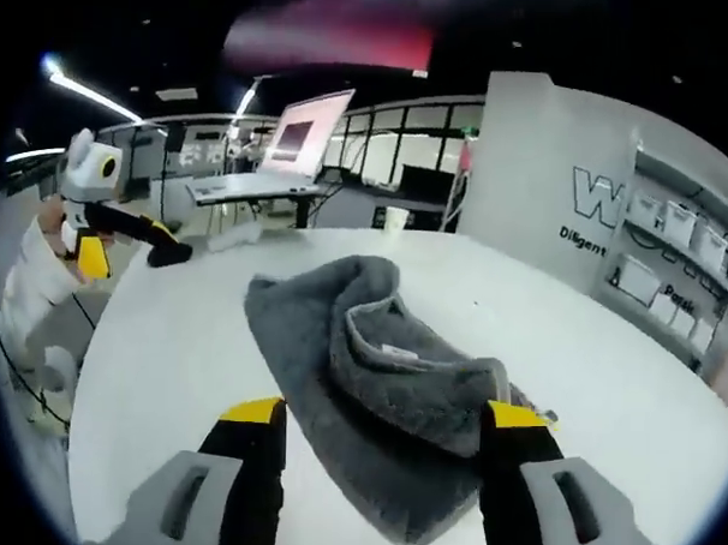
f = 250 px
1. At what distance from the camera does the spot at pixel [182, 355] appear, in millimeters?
174 mm
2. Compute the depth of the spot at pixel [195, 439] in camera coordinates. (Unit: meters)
0.123 m
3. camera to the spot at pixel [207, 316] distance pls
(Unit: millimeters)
221 mm
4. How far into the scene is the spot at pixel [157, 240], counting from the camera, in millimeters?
274 mm
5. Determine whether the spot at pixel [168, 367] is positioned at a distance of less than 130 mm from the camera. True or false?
false
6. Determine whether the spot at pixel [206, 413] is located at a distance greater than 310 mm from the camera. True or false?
false
